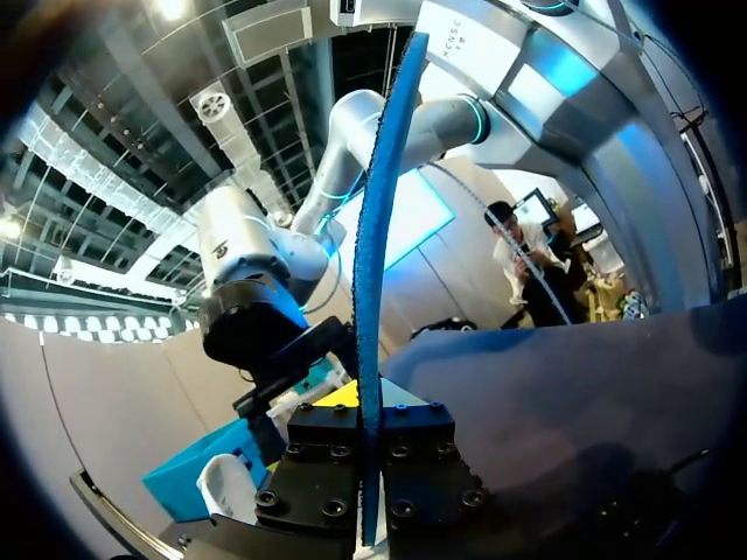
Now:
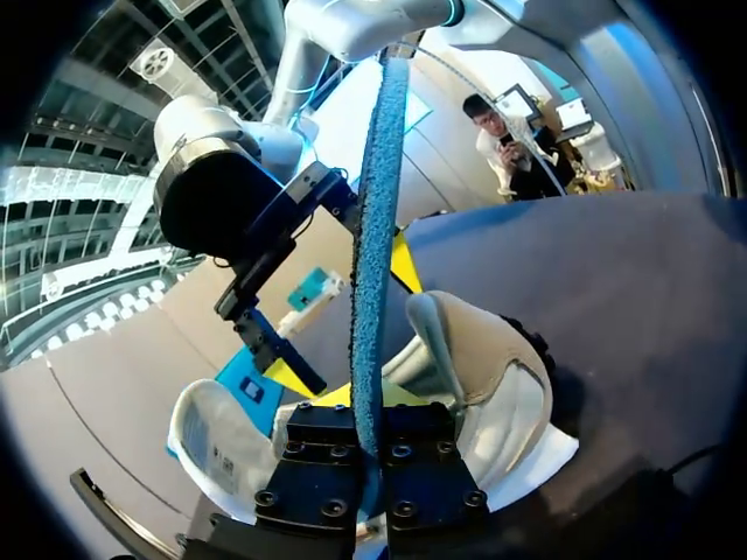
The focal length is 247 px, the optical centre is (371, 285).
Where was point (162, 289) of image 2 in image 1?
[168, 328]
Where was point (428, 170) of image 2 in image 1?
[445, 275]
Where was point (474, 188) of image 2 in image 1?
[487, 295]
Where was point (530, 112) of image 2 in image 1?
[547, 217]
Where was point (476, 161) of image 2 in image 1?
[492, 269]
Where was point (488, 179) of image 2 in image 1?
[502, 287]
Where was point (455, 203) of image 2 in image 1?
[467, 309]
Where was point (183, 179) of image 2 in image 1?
[227, 318]
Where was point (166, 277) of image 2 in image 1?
[175, 318]
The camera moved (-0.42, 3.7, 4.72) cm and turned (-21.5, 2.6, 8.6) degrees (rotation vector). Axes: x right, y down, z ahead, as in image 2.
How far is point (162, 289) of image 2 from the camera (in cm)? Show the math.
Same point in image 1: (168, 328)
Lens distortion: too large to triangulate
Depth by eye ≈ 488.9 cm
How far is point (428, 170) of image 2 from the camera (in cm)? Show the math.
Same point in image 1: (445, 275)
Lens distortion: too large to triangulate
Depth by eye ≈ 190.7 cm
